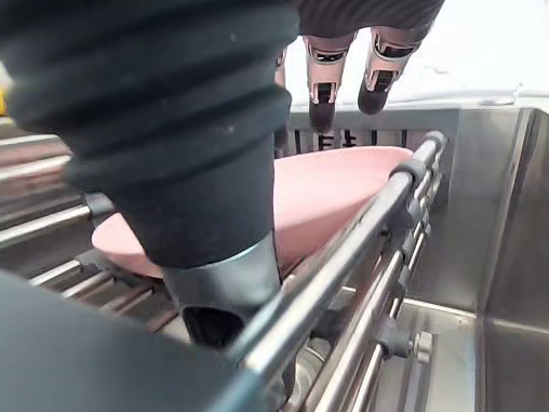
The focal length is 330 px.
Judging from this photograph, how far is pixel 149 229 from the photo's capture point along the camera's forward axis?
61 millimetres

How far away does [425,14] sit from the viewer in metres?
0.098

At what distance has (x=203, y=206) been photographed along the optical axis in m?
0.056

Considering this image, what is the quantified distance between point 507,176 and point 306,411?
0.291 metres

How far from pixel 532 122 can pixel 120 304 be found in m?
0.338

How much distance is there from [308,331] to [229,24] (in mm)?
52

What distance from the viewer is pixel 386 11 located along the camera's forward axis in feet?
0.313

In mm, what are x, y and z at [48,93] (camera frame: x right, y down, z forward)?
(-31, -15, 46)

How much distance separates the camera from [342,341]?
81 mm

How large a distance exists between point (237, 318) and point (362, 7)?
0.089m

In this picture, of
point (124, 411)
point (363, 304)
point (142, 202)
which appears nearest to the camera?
point (124, 411)

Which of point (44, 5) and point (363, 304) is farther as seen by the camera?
point (363, 304)

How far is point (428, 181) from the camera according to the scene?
0.175 meters

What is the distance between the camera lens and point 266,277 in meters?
0.069

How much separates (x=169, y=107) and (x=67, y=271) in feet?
0.802

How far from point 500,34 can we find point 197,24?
45.6cm

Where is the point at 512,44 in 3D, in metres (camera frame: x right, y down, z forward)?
(0.266, -0.179, 0.372)

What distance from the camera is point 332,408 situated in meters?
0.066

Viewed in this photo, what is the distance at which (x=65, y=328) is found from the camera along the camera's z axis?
4.4 centimetres

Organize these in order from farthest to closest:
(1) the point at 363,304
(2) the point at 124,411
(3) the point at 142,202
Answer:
(1) the point at 363,304
(3) the point at 142,202
(2) the point at 124,411

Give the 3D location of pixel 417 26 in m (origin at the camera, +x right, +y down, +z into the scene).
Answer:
(0.045, -0.056, 0.106)

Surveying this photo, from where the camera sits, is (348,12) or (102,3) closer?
(102,3)
